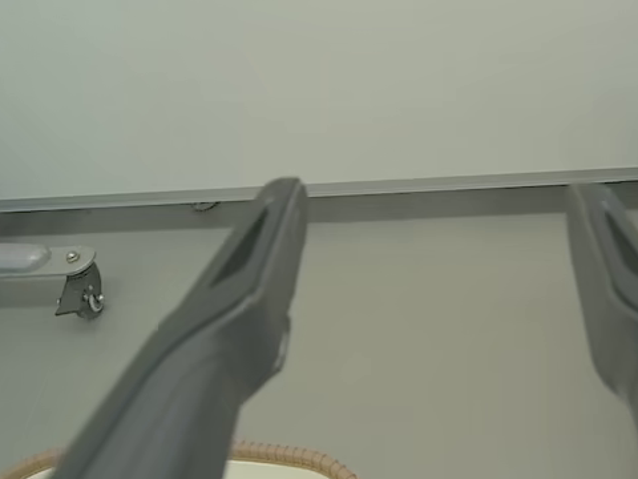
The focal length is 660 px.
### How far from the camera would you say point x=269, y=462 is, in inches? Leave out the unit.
19.4

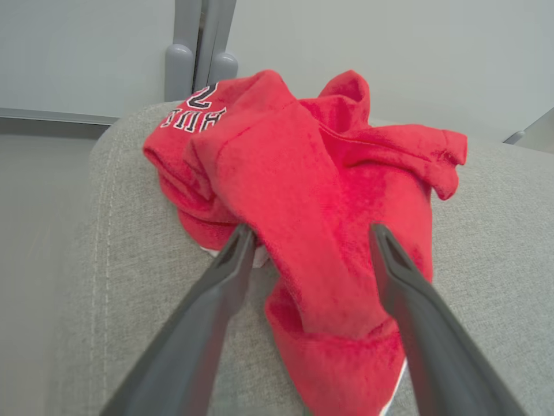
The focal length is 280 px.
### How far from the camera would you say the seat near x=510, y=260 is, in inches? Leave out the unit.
8.6

